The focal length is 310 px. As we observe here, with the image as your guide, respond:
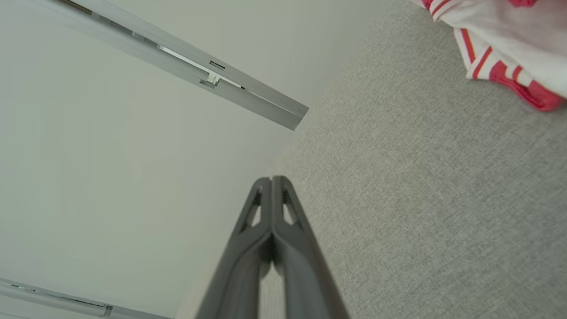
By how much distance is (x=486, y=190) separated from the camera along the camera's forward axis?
0.557ft

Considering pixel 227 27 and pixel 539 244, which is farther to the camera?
pixel 227 27

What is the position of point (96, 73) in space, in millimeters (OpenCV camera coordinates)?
(-424, -195, 663)

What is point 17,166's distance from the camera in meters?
0.767

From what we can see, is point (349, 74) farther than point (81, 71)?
No

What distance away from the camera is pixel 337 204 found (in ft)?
0.899

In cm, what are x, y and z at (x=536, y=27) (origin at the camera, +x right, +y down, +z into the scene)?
(12.9, -6.7, 16.1)

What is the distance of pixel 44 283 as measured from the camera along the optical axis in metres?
1.037

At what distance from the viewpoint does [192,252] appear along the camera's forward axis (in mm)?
1017

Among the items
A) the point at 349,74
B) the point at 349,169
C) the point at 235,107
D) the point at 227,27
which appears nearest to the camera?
the point at 349,169

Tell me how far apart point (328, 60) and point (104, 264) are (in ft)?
3.208

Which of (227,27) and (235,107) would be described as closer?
(227,27)

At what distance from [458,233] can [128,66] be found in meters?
0.708

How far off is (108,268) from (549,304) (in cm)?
119.4

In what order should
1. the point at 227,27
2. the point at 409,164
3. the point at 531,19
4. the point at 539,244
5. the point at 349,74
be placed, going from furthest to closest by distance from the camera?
the point at 227,27
the point at 349,74
the point at 409,164
the point at 531,19
the point at 539,244

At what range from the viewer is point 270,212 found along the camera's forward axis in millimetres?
89

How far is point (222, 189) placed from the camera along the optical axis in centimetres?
88.3

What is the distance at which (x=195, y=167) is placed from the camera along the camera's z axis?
83.3 centimetres

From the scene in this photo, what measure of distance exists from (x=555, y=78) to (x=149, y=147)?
0.796m

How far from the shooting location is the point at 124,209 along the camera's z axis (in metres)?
0.887

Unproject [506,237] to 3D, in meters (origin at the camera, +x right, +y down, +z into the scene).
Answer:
(0.107, 0.038, 0.153)

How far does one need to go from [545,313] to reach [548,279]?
0.047ft

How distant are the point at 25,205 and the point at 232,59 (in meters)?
0.760
